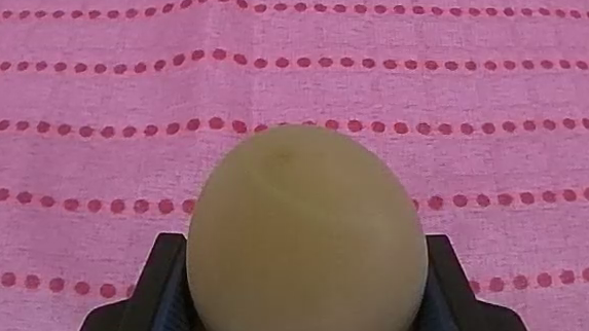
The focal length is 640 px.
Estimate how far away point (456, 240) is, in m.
0.132
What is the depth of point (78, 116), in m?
0.151
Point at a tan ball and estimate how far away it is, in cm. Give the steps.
Location: (304, 231)
Edge pixels: (187, 254), (426, 254)
Apparent size = 426 - 187 = 239 px
Physical size ≈ 3.9 cm
Distance = focal length × physical size / apparent size = 640 × 3.9 / 239 = 10.4 cm
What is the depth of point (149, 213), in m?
0.135
